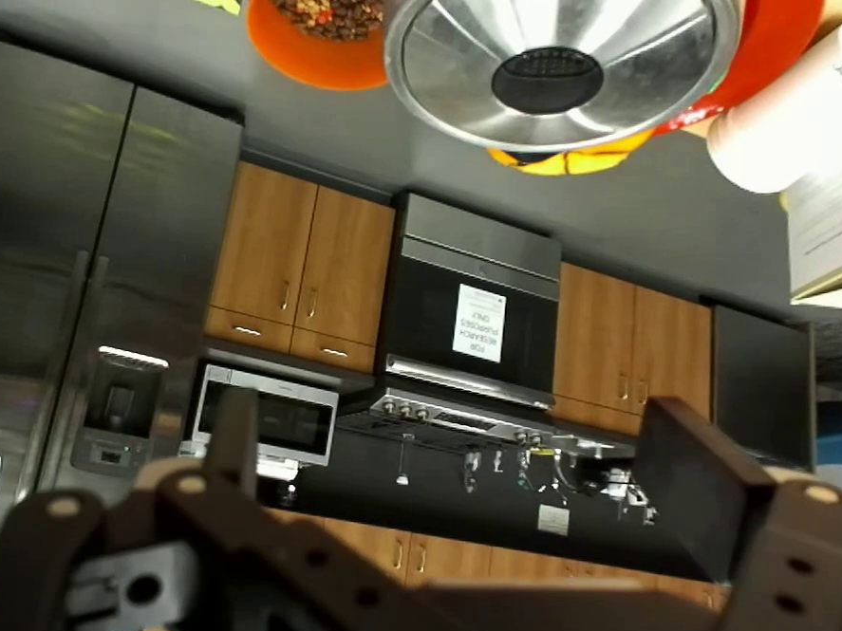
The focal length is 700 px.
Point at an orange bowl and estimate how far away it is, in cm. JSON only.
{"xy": [331, 64], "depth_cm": 54.0}
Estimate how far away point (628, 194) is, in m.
2.814
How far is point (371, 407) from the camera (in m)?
3.221
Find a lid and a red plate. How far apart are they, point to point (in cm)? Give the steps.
Lid: pixel (530, 74), depth ≈ 25.0 cm
Red plate: pixel (778, 34), depth ≈ 47.9 cm
Gap across the image ≈ 26.5 cm
Depth gap = 47.9 - 25.0 = 22.9 cm
Distance = √(gap across the image² + depth gap²) = √(26.5² + 22.9²) = 35.0 cm
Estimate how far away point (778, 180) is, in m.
0.558
